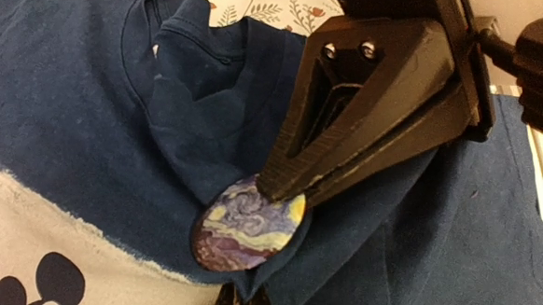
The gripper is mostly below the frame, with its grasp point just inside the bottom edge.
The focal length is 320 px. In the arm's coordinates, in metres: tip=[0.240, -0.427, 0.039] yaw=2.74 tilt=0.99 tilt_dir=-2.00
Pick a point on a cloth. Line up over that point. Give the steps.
Cloth: at (104, 112)
Spot straight below the gripper: (239, 294)
Gap right in the image ≈ -0.073 m
Gap up in the image ≈ 0.087 m
Image right, in the arm's axes = (cos(yaw), sin(yaw)) = (cos(2.74), sin(2.74)) = (-0.920, 0.391)
Image up, in the arm's axes = (-sin(yaw), cos(yaw)) = (-0.391, -0.920)
Move = gap right × image right + gap up × image up = -0.073 × (-0.920, 0.391) + 0.087 × (-0.391, -0.920) = (0.033, -0.109) m
Goal = tip + move = (0.240, -0.427) + (0.033, -0.109) = (0.273, -0.536) m
Distance to move = √(0.033² + (-0.109)²) = 0.114 m
Lined up already (within 0.02 m)? 0.114 ≥ 0.02, so no
